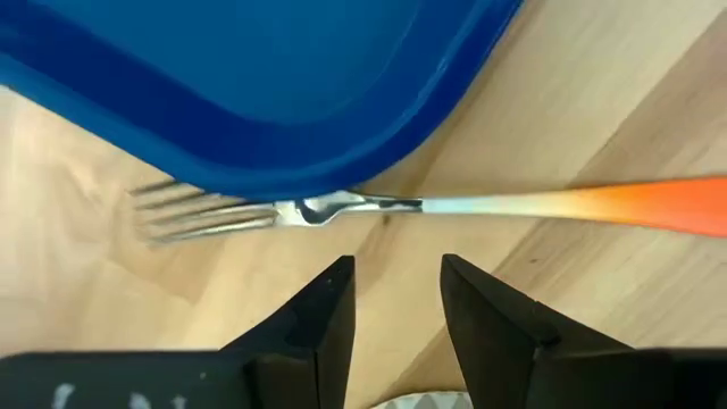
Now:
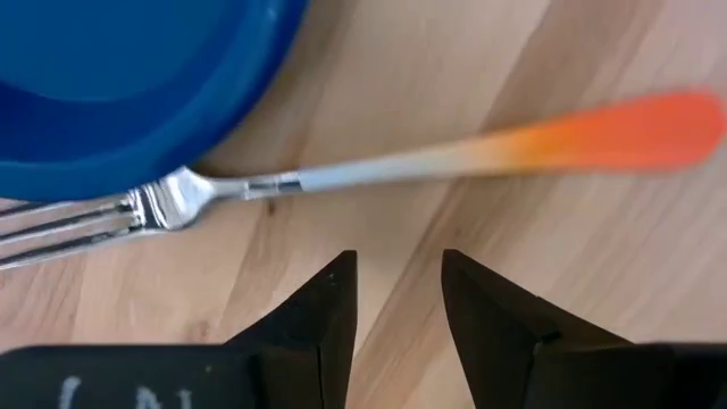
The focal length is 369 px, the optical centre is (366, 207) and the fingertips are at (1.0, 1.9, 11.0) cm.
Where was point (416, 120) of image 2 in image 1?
[516, 172]
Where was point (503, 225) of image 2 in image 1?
[572, 261]
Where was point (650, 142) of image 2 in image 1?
[713, 212]
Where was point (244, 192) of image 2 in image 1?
[370, 206]
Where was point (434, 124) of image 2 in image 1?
[530, 176]
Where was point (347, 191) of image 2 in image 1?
[455, 216]
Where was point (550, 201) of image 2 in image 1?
[616, 247]
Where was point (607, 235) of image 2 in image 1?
[660, 281]
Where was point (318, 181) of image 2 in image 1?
[436, 206]
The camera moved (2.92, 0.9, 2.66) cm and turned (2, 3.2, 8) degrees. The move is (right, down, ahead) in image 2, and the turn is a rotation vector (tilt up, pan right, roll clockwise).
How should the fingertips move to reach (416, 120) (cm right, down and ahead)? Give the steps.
Match in image 1: (516, 172)
Lens distortion: small
Corrected for the turn = (516, 172) rotated by (-2, -3.2, -8) degrees = (487, 167)
Shift in x = 487 - 416 = 71 px
Pixels from centre = 487 - 366 = 121 px
Depth = (focal length * move right - pixels from centre * move ahead) / shift = (369 * 2.92 - 121 * 2.66) / 71 = (1077.48 - 321.86) / 71 = 755.62 / 71 = 10.6 cm
Right of the camera = (x - centre x) * depth / focal length = (416 - 366) * 10.6 / 369 = 1.4 cm
Down from the camera = (y - centre y) * depth / focal length = (120 - 207) * 10.6 / 369 = -2.5 cm
From the fingertips = (right, down, depth) - fingertips = (1.4, -2.5, 10.6) - (1.0, 1.9, 11.0) = (0.4, -4.4, -0.4) cm
If I closed now, would that point be between the fingertips? no
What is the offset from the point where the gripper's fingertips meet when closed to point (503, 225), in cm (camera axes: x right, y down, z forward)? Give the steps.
Match in image 1: (572, 261)
Lens distortion: small
Corrected for the turn = (572, 261) rotated by (-2, -3.2, -8) degrees = (553, 245)
Shift in x = 553 - 503 = 50 px
Pixels from centre = 553 - 366 = 187 px
Depth = (focal length * move right - pixels from centre * move ahead) / shift = (369 * 2.92 - 187 * 2.66) / 50 = (1077.48 - 497.42) / 50 = 580.06 / 50 = 11.6 cm
Right of the camera = (x - centre x) * depth / focal length = (503 - 366) * 11.6 / 369 = 4.3 cm
Down from the camera = (y - centre y) * depth / focal length = (225 - 207) * 11.6 / 369 = 0.6 cm
From the fingertips = (right, down, depth) - fingertips = (4.3, 0.6, 11.6) - (1.0, 1.9, 11.0) = (3.3, -1.3, 0.6) cm
If I closed now, would that point be between the fingertips? maybe
